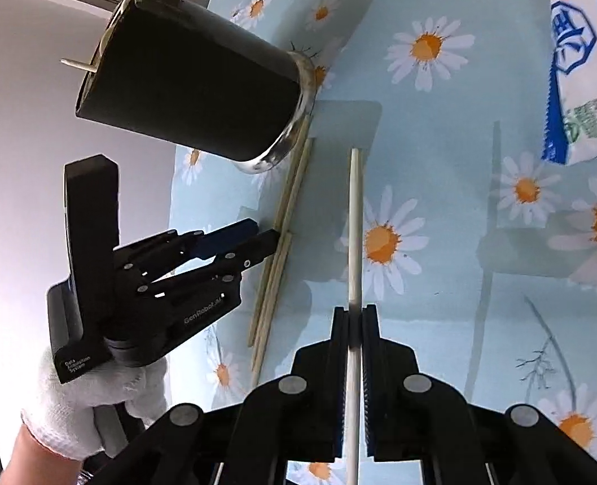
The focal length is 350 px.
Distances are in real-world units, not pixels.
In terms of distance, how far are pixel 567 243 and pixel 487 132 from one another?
0.074 m

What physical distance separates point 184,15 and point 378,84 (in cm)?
14.2

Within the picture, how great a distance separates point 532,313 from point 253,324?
212 millimetres

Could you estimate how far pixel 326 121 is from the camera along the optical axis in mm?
247

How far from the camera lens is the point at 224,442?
0.070 m

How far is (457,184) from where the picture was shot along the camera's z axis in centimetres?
17.2

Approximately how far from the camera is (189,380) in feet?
1.204

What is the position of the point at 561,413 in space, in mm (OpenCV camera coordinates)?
(125, 87, 118)

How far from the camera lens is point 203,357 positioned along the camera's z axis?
0.344 meters

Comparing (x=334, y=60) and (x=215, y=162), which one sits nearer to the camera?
(x=334, y=60)

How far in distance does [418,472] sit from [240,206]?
258 mm

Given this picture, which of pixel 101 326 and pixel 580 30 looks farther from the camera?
pixel 101 326

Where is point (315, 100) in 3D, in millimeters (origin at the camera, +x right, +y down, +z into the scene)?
(11, -112, 258)

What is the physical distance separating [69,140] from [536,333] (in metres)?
1.591

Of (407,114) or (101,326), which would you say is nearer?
(101,326)

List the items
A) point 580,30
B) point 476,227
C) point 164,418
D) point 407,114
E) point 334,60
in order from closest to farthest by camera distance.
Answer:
point 164,418 < point 580,30 < point 476,227 < point 407,114 < point 334,60

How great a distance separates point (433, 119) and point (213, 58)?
14.8cm

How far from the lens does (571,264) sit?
12.6cm

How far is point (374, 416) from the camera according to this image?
0.070 meters

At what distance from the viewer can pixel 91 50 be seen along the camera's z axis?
1.217 meters

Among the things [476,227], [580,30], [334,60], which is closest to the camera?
[580,30]

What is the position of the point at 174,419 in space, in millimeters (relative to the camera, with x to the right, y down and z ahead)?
(-30, 40, 69)

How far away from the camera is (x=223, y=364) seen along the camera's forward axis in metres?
0.317
